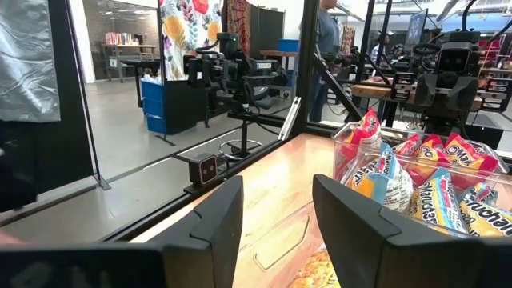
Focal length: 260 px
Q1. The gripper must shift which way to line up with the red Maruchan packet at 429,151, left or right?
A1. right

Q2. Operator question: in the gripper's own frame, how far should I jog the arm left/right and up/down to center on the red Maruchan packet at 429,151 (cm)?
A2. right: 27.8 / down: 10.5

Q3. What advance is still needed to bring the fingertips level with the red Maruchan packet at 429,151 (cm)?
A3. 30.0

